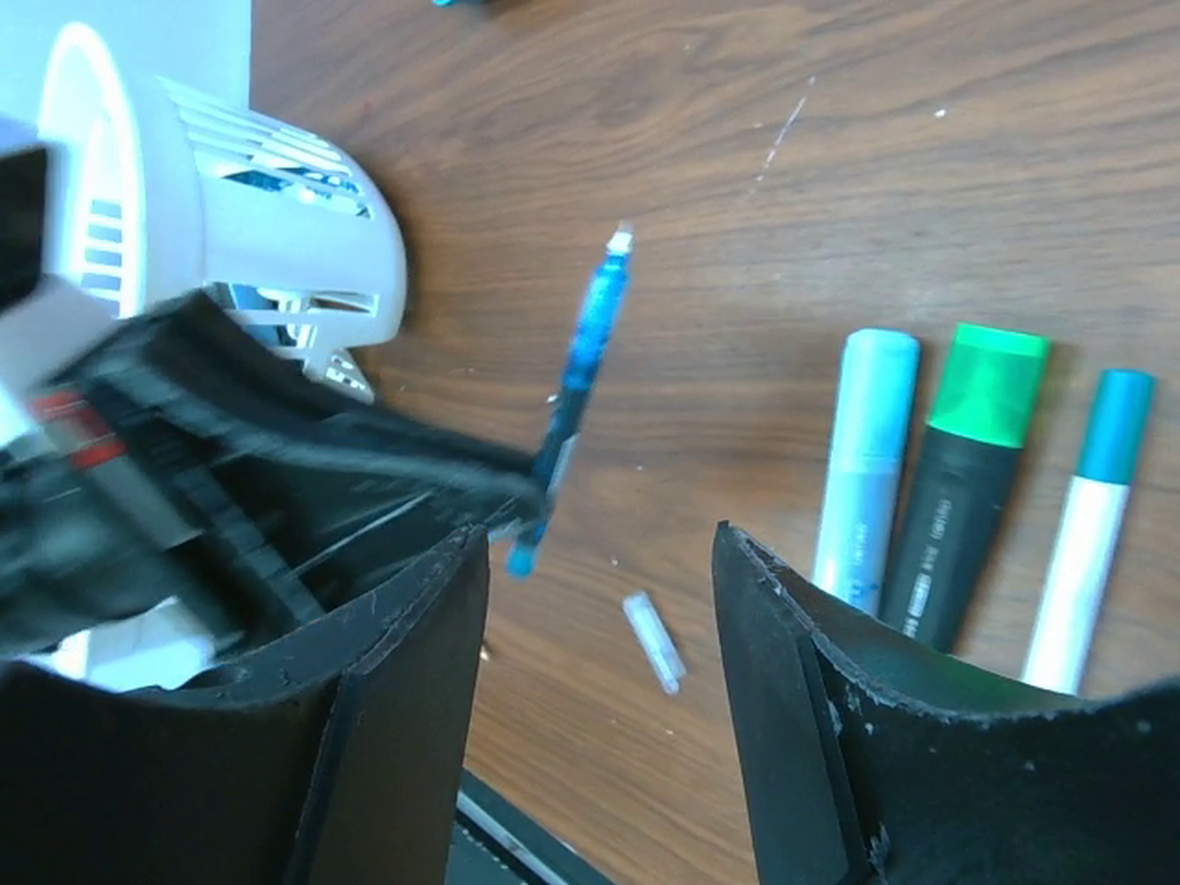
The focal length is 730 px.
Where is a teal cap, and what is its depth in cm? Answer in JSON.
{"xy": [1120, 406], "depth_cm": 19.0}
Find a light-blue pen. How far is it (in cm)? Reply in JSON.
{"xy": [878, 367], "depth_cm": 22.8}
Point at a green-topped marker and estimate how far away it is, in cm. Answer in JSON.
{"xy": [985, 404], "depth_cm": 20.7}
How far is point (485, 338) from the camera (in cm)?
40.7
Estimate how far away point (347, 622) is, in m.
0.094
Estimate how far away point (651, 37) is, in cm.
31.4
